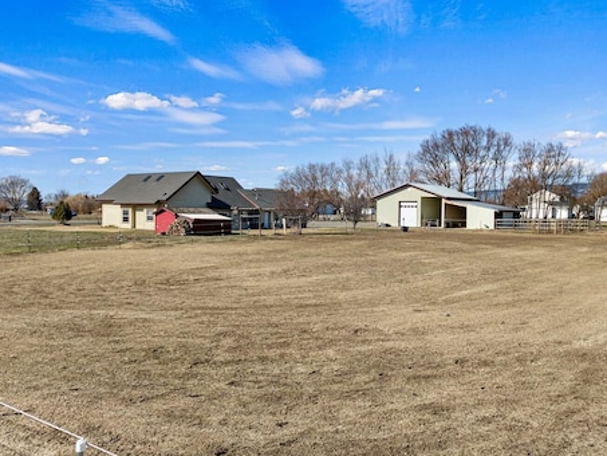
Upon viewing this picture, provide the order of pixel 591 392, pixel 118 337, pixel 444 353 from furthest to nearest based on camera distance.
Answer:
pixel 118 337 → pixel 444 353 → pixel 591 392

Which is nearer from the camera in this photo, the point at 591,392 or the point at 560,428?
the point at 560,428

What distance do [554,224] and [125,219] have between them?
138ft

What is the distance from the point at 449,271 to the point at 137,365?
12.3 m

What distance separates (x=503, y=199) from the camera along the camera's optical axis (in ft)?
245

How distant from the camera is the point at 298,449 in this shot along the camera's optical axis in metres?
4.89

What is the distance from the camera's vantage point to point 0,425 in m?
5.59

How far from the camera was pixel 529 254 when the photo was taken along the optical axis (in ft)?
77.4

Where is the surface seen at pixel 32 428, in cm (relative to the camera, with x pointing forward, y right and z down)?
(552, -285, 212)

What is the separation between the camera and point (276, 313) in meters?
10.9

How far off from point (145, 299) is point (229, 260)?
8.45 metres

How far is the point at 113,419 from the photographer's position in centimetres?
572

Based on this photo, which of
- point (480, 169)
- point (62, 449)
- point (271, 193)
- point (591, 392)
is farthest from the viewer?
point (480, 169)

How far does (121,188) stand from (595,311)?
50080mm

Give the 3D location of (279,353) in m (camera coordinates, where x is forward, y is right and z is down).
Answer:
(7.99, -0.37, 2.02)

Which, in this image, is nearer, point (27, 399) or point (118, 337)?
point (27, 399)

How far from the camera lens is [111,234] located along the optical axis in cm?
4065

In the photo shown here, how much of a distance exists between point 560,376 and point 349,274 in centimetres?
1034

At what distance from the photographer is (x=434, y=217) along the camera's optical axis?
184 ft

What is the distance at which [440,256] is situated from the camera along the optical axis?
73.0 feet

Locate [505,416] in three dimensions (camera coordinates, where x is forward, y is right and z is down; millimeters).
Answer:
(5399, 2303, 2144)

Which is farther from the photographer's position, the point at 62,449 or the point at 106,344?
the point at 106,344

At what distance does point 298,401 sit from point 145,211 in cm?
4526
